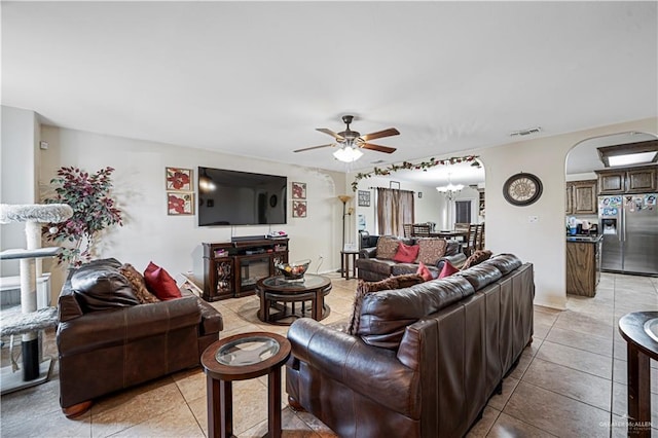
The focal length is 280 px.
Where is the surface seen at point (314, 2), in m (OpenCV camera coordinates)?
(-0.08, -1.13, 1.49)

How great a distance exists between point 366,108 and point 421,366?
2437mm

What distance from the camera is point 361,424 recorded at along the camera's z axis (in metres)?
1.40

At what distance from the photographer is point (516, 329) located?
7.54ft

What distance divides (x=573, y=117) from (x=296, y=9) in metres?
3.35

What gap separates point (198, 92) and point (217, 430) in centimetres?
254

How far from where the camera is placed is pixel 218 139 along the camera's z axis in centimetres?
405

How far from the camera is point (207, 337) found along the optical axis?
2369 mm

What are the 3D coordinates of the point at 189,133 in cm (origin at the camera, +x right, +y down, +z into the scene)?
(-184, -113, 375)

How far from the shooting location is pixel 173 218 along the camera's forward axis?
427 cm

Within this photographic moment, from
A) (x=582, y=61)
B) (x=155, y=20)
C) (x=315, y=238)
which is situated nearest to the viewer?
(x=155, y=20)

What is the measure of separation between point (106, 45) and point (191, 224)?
2.95 metres

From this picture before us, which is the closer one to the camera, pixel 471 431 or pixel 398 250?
pixel 471 431

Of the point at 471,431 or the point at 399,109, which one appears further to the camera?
the point at 399,109

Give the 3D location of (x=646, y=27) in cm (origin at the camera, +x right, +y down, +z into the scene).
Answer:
(189, -115, 170)

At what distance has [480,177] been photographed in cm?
793

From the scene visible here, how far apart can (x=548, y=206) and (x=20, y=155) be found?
6.25 meters

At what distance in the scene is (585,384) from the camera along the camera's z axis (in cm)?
214

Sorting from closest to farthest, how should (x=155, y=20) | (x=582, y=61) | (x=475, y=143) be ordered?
1. (x=155, y=20)
2. (x=582, y=61)
3. (x=475, y=143)

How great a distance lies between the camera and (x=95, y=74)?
7.27 feet

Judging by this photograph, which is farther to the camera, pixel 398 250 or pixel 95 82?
pixel 398 250

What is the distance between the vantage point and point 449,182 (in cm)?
853

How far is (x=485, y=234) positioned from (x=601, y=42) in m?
3.14
